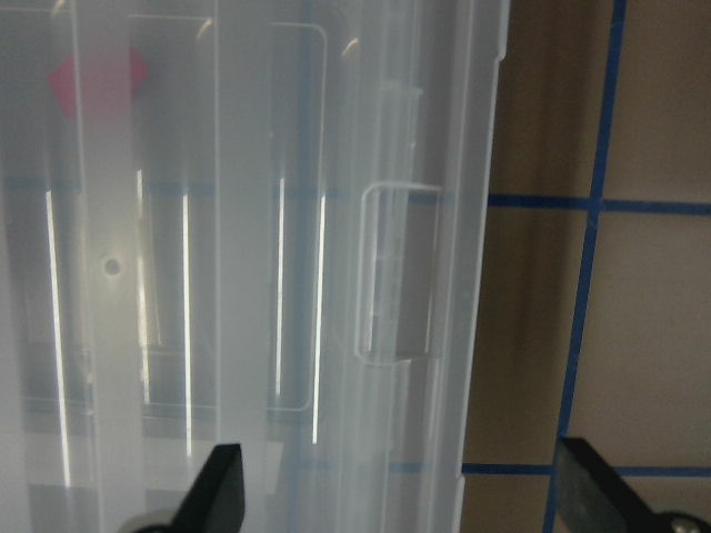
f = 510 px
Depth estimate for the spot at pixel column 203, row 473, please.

12.6 cm.

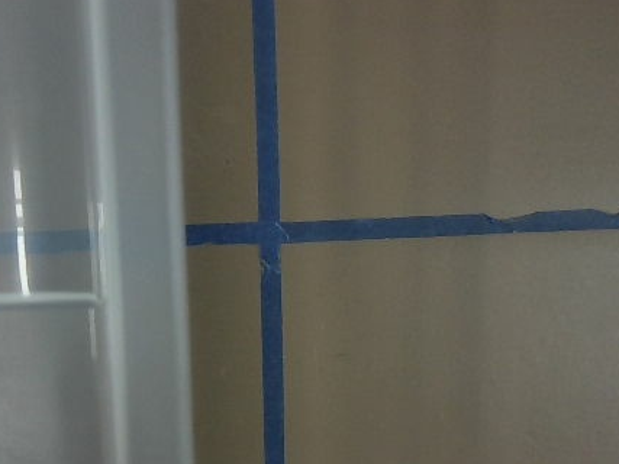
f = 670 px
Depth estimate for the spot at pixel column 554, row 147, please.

32.2 cm.

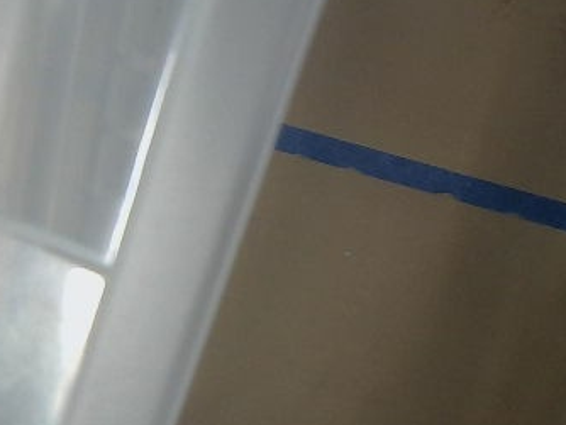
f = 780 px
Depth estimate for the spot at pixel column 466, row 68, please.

26.7 cm.

